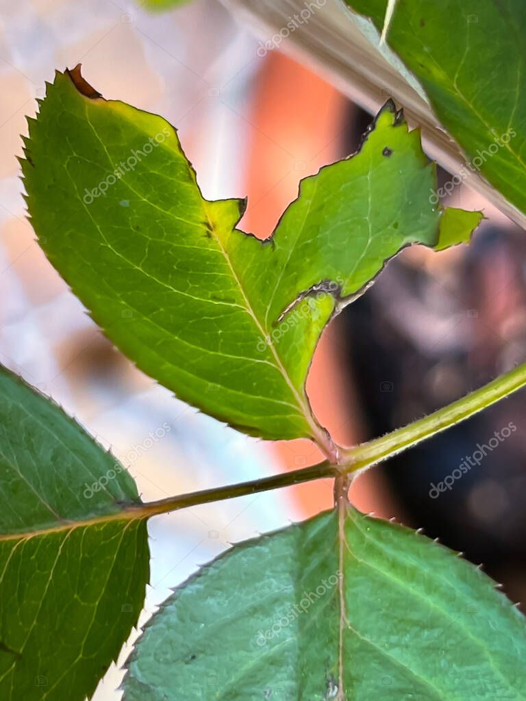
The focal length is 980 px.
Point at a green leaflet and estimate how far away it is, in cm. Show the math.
Pixel: (208, 264)
Opposite edges: (29, 201), (464, 239)
Apparent size = sqrt((464 - 29)^2 + (239 - 201)^2) = 437 px
True size ≈ 4.1 cm
Distance = focal length * true size / apparent size = 980 * 4.1 / 437 = 9.2 cm
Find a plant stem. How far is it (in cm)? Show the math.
Pixel: (239, 490)
Opposite edges: (132, 508), (338, 469)
Apparent size = sqrt((338 - 132)^2 + (508 - 469)^2) = 210 px
True size ≈ 2.1 cm
Distance = focal length * true size / apparent size = 980 * 2.1 / 210 = 9.8 cm
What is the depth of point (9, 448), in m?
0.097
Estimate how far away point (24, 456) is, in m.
0.097
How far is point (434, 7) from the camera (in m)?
0.084
